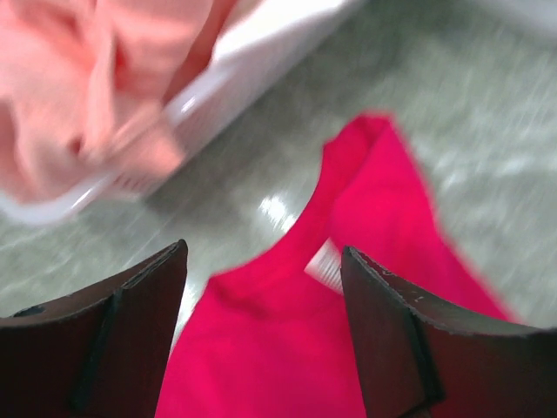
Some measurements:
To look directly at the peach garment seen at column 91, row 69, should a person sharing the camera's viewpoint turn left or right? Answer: left
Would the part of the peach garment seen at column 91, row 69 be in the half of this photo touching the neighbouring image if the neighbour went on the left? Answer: yes
